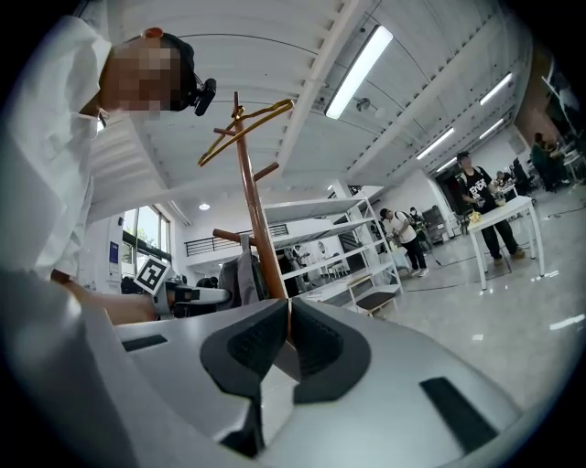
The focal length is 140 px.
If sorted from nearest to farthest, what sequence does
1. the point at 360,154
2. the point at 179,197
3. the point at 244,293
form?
the point at 244,293 < the point at 179,197 < the point at 360,154

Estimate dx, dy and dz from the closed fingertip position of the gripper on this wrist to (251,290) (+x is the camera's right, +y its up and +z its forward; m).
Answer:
(-0.064, -0.052, 0.121)

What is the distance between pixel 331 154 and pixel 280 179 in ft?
3.859

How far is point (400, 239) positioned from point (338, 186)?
178.8 centimetres

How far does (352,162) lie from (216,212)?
649.4 centimetres

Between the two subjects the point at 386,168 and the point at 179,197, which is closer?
the point at 179,197

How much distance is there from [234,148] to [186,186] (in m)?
1.027

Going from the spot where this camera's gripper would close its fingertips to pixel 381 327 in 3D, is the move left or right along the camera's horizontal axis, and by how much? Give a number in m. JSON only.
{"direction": "right", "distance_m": 0.063}

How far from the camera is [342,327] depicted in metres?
0.071

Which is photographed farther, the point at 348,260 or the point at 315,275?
the point at 315,275

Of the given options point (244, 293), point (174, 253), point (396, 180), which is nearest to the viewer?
point (244, 293)

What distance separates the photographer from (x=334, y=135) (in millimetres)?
2098

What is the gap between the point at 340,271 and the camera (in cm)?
434.9

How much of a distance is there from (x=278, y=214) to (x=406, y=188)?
181.51 inches

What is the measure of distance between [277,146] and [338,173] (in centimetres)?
171.5

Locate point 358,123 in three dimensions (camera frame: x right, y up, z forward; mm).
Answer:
(1146, 1834, 1901)

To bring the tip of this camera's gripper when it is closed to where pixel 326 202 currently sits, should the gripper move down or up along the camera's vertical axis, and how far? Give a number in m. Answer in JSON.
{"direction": "up", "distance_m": 0.480}

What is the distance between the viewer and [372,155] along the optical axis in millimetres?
2550

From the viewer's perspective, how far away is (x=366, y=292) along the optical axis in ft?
7.673

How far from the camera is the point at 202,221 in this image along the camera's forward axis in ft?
21.812

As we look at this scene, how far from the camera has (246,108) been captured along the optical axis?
131.0cm

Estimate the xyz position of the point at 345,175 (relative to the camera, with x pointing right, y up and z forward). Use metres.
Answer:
(1.335, 1.351, 3.178)

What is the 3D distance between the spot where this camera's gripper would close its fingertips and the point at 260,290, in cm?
16.2

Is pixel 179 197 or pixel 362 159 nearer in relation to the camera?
pixel 179 197

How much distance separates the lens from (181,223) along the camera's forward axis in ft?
20.628

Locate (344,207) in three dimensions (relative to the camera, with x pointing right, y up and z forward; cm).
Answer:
(103.9, 44.2, 260.0)

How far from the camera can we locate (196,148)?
1.570 metres
